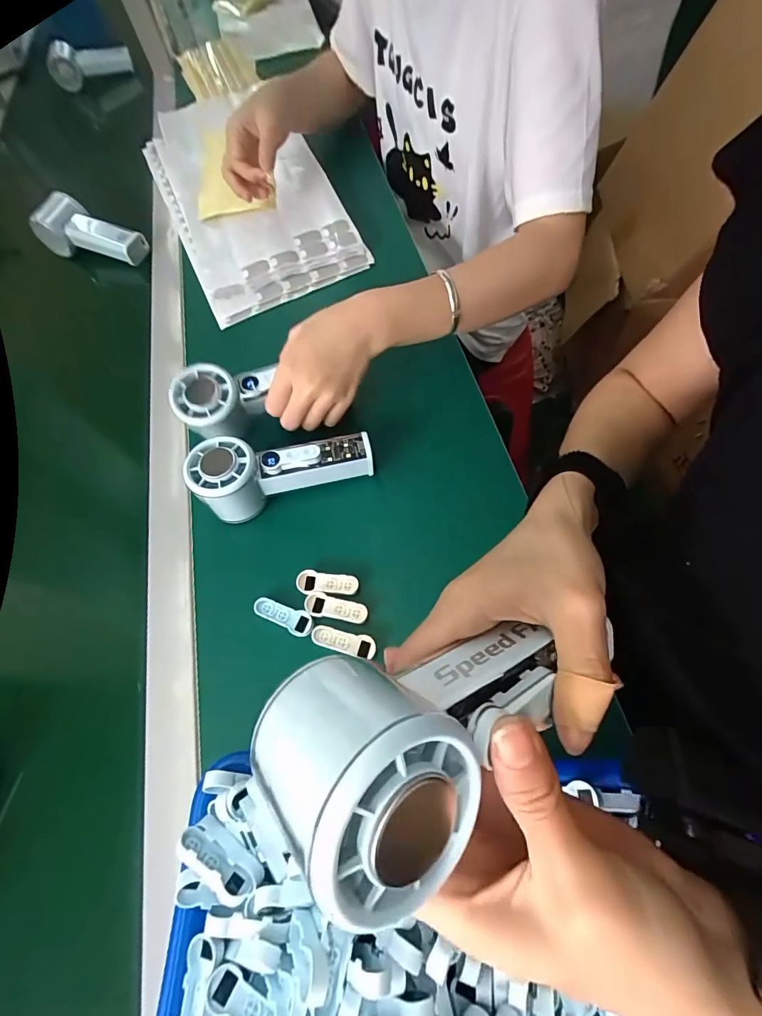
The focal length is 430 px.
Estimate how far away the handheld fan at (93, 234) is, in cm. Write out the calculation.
Edges: (35, 211), (140, 265)
Physical span ~ 15.8 cm
Span in pixels = sqrt((140 - 35)**2 + (265 - 211)**2) = 118 px
Distance = focal length * physical span / span in pixels = 430 * 15.8 / 118 = 57.6 cm
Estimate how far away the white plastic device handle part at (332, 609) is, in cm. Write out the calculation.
Edges: (304, 603), (368, 613)
Physical span ~ 5.2 cm
Span in pixels = sqrt((368 - 304)**2 + (613 - 603)**2) = 65 px
Distance = focal length * physical span / span in pixels = 430 * 5.2 / 65 = 34.4 cm
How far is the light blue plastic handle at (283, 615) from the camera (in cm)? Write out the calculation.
Edges: (254, 601), (312, 630)
Physical span ~ 5.1 cm
Span in pixels = sqrt((312 - 254)**2 + (630 - 601)**2) = 65 px
Distance = focal length * physical span / span in pixels = 430 * 5.1 / 65 = 33.7 cm
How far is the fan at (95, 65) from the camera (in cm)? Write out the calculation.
Edges: (46, 63), (134, 71)
Physical span ~ 17.0 cm
Span in pixels = sqrt((134 - 46)**2 + (71 - 63)**2) = 88 px
Distance = focal length * physical span / span in pixels = 430 * 17.0 / 88 = 83.1 cm
